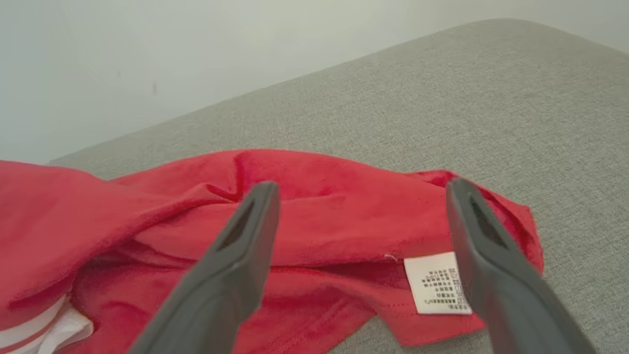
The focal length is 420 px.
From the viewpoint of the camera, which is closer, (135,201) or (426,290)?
(426,290)

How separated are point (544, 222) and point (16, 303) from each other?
27.7 cm

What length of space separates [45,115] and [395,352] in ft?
2.18

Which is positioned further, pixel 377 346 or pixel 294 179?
pixel 294 179

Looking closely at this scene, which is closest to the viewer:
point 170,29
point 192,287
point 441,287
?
point 192,287

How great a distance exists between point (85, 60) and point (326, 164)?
0.52 meters

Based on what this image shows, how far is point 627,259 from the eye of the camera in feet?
0.60

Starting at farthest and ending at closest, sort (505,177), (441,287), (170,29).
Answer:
(170,29), (505,177), (441,287)

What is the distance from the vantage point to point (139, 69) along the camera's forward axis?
2.126 feet

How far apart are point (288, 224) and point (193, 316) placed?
0.15 m

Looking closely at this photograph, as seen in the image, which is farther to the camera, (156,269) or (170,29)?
(170,29)

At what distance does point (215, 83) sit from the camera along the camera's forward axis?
2.199 ft

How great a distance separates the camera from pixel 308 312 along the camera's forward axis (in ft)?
0.69

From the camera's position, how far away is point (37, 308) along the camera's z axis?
23.2 centimetres

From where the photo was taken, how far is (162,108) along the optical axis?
68.1cm

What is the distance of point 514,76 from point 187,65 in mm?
481

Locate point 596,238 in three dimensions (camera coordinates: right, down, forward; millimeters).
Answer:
(146, 32, 196)

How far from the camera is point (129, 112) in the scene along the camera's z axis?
0.68 m

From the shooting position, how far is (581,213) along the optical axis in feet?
0.68

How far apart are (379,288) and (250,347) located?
0.225 ft

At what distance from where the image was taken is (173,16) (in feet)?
2.03

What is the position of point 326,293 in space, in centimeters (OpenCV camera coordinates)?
(0.7, 5.9, 20.9)

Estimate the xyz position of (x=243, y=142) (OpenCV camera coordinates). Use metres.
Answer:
(-0.060, -0.030, 0.373)
